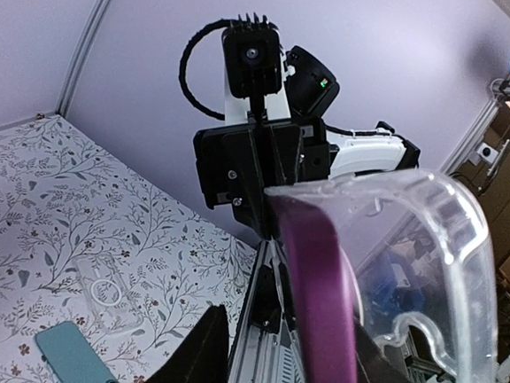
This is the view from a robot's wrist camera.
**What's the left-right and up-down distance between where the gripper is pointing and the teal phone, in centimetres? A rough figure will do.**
left by 28, down by 27

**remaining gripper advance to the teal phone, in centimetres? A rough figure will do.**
8

